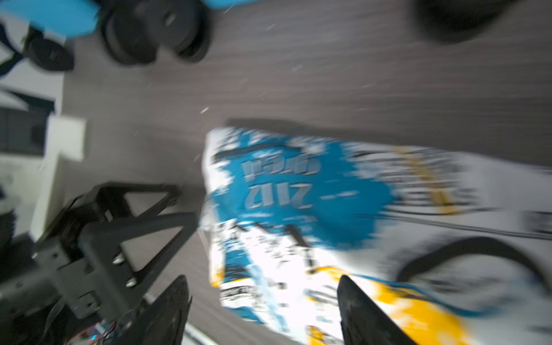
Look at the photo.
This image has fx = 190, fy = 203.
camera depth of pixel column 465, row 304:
10.2cm
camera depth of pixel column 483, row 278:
10.0cm
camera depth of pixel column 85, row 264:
13.6cm
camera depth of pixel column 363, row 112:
16.3cm
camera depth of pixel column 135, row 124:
31.5cm
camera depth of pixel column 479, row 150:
13.1cm
